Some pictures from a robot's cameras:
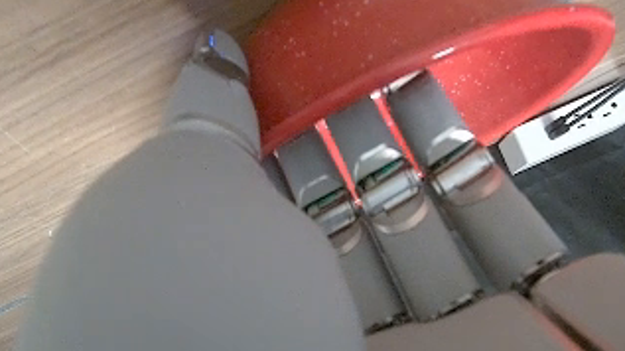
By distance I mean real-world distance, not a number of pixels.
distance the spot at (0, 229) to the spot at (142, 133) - 10.2 cm
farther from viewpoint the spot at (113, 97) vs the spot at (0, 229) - The spot at (0, 229)
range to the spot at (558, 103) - 48.8 cm
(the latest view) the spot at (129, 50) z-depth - 14.7 cm
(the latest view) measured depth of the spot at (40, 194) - 21.0 cm
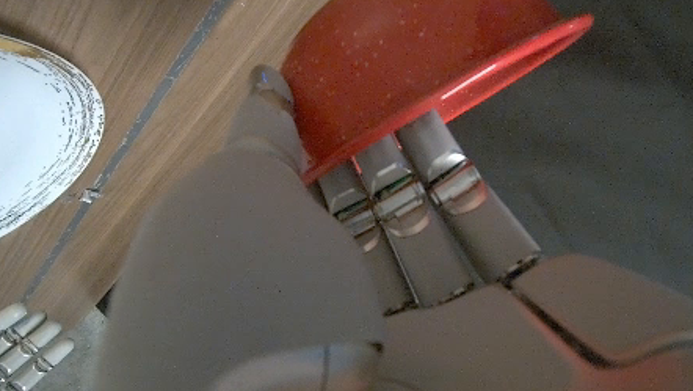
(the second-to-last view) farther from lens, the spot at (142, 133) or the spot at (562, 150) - The spot at (562, 150)
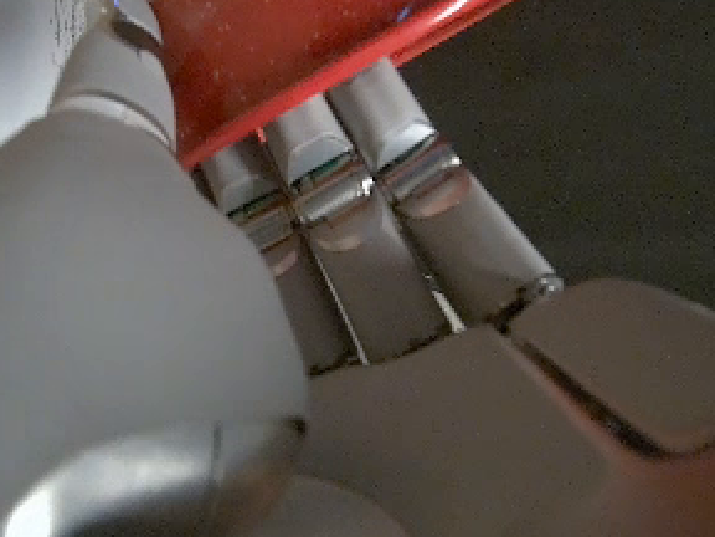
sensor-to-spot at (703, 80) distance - 63.6 cm
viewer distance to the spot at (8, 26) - 25.9 cm
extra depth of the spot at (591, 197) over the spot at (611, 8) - 20.6 cm
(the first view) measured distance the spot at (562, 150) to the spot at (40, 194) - 54.3 cm
